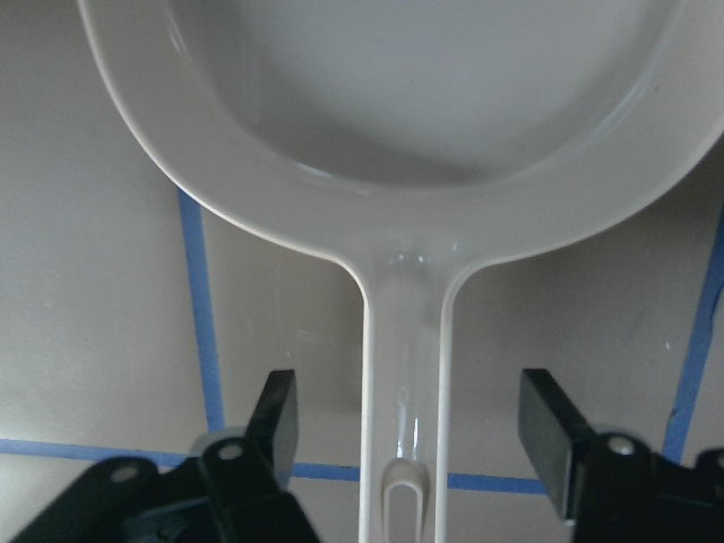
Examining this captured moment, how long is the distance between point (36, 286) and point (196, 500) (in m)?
0.201

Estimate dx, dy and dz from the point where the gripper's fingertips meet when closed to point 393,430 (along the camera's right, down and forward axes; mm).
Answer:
(-3, 20, 33)

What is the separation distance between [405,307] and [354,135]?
2.87 inches

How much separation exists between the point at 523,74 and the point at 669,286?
0.112 meters

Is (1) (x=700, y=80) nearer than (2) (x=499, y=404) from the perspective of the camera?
Yes

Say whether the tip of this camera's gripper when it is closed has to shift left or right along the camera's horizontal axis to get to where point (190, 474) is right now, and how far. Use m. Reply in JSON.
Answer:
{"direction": "left", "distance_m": 0.046}

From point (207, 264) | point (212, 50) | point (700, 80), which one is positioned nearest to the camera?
point (700, 80)

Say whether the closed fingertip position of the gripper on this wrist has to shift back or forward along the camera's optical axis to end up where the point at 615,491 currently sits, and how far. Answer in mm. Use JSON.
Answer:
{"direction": "back", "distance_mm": 73}

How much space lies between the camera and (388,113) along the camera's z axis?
210mm

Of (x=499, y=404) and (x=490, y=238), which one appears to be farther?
(x=499, y=404)

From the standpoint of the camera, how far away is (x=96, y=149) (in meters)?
0.226

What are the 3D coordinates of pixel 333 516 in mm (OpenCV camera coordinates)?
(-20, 132, 282)

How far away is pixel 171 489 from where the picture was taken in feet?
0.330

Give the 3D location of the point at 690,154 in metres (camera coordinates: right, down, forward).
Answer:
(0.107, -0.038, 0.177)

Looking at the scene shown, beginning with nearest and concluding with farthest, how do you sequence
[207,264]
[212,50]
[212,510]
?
[212,510]
[212,50]
[207,264]

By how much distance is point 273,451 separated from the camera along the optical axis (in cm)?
11.6

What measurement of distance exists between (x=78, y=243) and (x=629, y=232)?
0.243 metres

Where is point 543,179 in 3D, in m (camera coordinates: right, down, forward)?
(0.068, -0.035, 0.208)

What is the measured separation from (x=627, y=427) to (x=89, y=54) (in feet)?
0.951

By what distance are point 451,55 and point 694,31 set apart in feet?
0.274

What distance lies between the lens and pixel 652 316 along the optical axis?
234 millimetres

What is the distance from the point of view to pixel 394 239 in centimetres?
19.7

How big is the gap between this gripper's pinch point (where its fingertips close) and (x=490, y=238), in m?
0.071

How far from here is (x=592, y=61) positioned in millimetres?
199

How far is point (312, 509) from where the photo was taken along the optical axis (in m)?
0.281

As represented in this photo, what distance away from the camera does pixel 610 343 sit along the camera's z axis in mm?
240

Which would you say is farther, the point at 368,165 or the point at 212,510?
the point at 368,165
